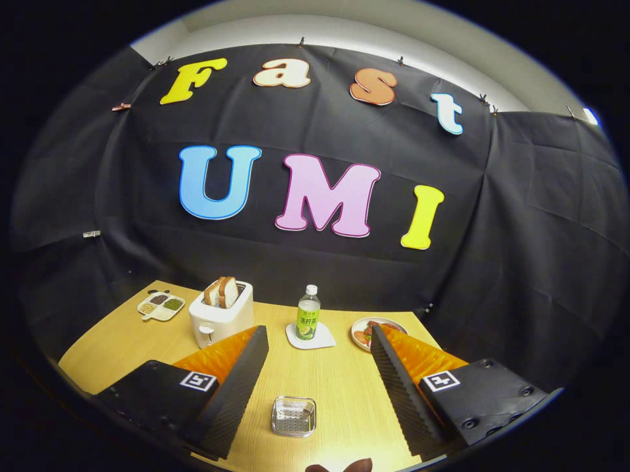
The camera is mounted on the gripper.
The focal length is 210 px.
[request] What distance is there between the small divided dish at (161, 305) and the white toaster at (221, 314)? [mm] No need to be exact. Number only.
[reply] 407
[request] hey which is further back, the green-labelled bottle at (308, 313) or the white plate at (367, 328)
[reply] white plate
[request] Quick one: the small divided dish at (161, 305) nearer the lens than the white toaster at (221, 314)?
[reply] no
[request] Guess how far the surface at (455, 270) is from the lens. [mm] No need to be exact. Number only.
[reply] 946
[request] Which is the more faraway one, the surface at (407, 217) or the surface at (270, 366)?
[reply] surface at (407, 217)
